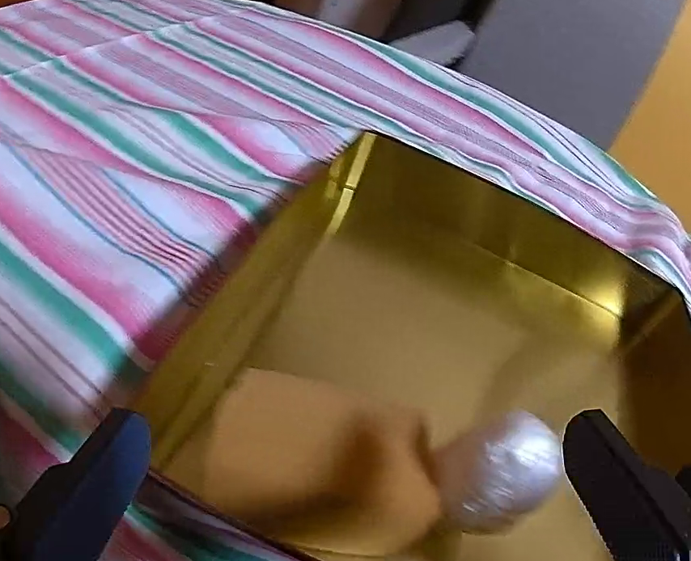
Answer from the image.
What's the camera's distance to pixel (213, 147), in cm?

The depth is 34.0 centimeters.

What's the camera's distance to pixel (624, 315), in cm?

The depth is 34.7 centimeters.

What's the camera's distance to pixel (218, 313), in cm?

The depth is 20.2 centimeters.

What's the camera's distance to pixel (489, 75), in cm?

The depth is 98.2 centimeters.

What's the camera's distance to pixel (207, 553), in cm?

The depth is 16.1 centimeters.

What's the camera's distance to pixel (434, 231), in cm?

The depth is 35.6 centimeters.

